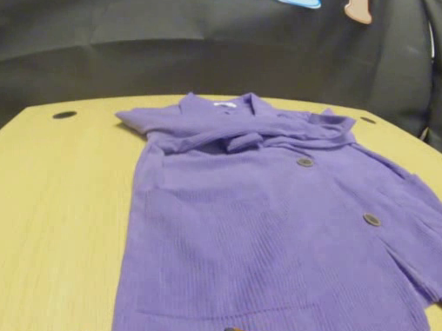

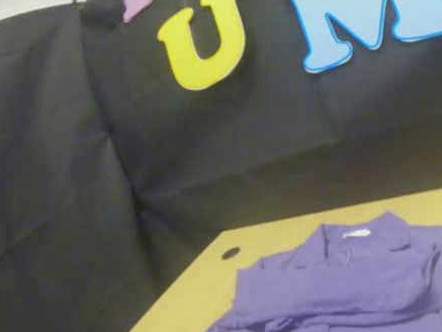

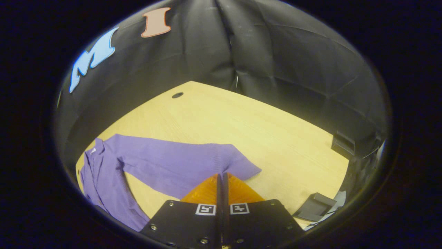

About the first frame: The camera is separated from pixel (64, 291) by 6.9 inches.
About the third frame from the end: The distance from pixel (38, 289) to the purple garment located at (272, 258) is 8.3 inches.
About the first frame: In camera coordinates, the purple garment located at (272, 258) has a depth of 9.4 inches.
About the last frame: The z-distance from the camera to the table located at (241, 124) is 9.4 inches.
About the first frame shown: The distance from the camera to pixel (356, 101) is 36.6 inches.
